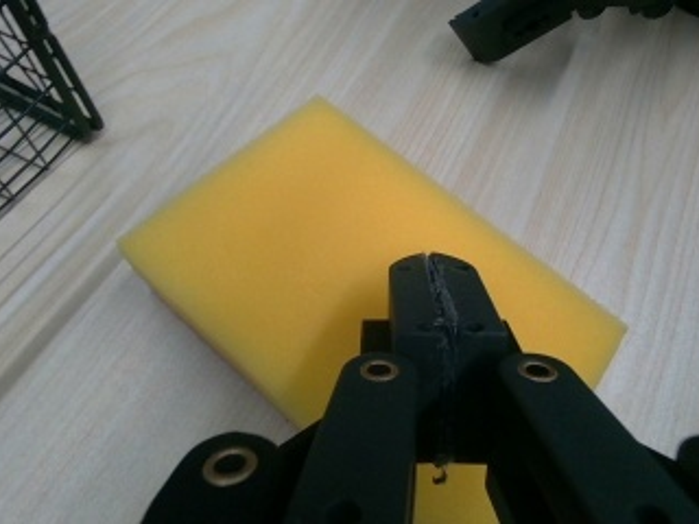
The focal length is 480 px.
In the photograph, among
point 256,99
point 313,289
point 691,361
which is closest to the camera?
point 313,289

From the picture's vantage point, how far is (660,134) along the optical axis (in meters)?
0.186

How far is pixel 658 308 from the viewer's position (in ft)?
0.498

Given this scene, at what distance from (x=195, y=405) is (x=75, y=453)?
30 millimetres

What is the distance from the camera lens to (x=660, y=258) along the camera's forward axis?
16.0 cm

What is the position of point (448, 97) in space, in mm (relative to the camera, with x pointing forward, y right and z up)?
(185, 39, 65)

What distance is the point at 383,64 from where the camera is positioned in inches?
7.45

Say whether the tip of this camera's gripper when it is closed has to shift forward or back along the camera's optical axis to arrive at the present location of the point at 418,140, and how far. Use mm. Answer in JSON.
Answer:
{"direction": "forward", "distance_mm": 62}

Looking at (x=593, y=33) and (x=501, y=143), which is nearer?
(x=501, y=143)

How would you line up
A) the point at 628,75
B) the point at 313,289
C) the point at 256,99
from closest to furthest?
the point at 313,289
the point at 256,99
the point at 628,75

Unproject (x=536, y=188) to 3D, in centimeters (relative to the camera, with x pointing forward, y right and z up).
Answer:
(16.9, 6.9, 2.7)

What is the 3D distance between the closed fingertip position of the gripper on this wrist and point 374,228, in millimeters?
20

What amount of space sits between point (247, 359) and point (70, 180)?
0.316ft

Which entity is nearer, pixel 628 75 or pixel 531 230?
pixel 531 230

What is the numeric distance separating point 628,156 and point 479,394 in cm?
15.3

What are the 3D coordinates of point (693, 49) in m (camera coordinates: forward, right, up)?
(0.211, 0.163, 0.101)

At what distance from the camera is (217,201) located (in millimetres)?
131

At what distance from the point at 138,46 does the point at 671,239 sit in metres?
0.210

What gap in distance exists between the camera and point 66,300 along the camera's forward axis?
0.140m

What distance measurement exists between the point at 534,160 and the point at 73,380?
0.165 m

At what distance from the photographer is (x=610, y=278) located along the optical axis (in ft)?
0.510

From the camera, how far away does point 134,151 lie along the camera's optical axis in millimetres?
163

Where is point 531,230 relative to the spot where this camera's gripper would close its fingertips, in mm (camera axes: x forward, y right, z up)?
(49, 45, 19)

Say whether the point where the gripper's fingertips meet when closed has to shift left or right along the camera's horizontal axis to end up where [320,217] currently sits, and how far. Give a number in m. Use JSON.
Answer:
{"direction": "left", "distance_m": 0.026}

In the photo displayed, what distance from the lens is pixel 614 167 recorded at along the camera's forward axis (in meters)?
0.176

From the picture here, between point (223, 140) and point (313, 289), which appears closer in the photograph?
point (313, 289)

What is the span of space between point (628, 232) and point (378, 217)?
0.104 meters
